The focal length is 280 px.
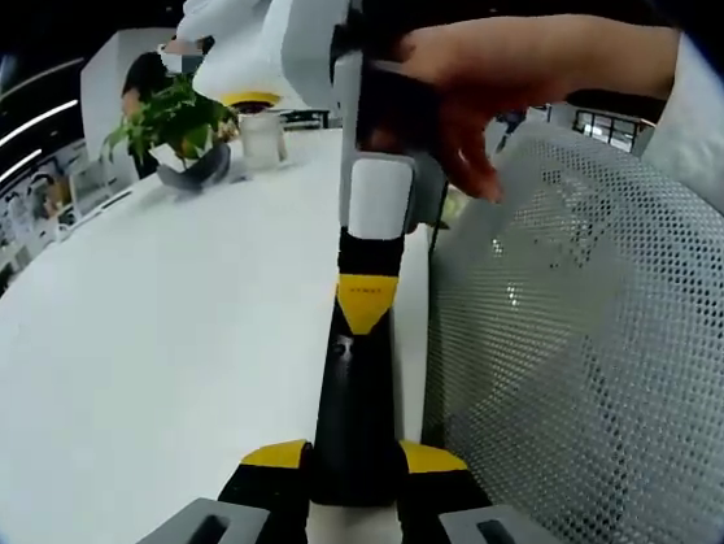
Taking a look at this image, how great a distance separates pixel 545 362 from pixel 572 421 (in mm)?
33

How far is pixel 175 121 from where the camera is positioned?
427 millimetres

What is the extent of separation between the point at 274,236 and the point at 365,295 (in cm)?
20.5

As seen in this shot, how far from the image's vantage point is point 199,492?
0.086 m

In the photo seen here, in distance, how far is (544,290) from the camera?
0.396 feet

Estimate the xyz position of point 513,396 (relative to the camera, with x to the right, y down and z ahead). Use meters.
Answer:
(0.075, 0.059, 0.110)

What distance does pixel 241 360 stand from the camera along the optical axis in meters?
0.160

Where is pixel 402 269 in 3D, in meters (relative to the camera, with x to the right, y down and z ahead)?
(0.036, -0.002, 0.239)

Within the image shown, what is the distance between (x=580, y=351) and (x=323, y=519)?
0.448 feet

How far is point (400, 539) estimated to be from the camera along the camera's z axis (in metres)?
0.076

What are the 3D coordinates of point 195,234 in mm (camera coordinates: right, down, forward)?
(-222, -56, 318)

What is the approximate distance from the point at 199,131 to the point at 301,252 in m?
0.467

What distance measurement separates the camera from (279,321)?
19.0 centimetres

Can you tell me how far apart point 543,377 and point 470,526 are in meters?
0.082

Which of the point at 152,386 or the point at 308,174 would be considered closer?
the point at 152,386

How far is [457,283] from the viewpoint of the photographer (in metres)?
0.196

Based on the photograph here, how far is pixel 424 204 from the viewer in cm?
10.2

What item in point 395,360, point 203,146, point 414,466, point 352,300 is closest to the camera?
point 414,466

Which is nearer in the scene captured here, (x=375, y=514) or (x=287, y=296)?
(x=375, y=514)

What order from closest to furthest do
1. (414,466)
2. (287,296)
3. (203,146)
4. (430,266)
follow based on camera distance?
(414,466)
(287,296)
(430,266)
(203,146)

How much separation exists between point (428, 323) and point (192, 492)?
7.32 inches

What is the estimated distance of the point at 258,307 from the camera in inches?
7.97

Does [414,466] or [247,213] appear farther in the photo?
[247,213]
